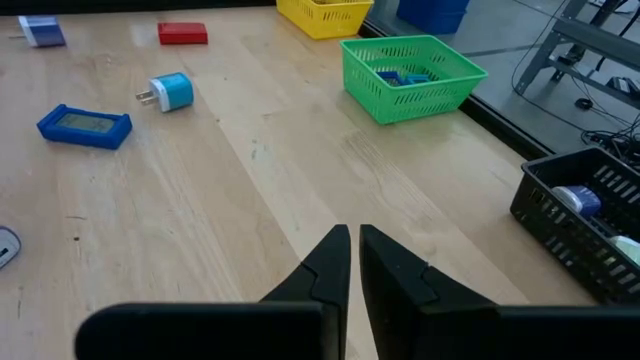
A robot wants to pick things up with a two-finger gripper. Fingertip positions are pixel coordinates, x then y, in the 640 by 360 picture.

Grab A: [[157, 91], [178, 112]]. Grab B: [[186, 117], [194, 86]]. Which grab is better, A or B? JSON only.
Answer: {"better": "A", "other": "slips"}

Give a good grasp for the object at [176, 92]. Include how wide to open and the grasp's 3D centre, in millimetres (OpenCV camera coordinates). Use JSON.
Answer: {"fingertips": [[136, 118], [197, 85]], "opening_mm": 82, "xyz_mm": [-159, -85, 338]}

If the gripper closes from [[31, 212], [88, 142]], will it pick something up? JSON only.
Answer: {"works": false, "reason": "finger_hits_object"}

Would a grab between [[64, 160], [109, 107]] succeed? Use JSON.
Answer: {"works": true}

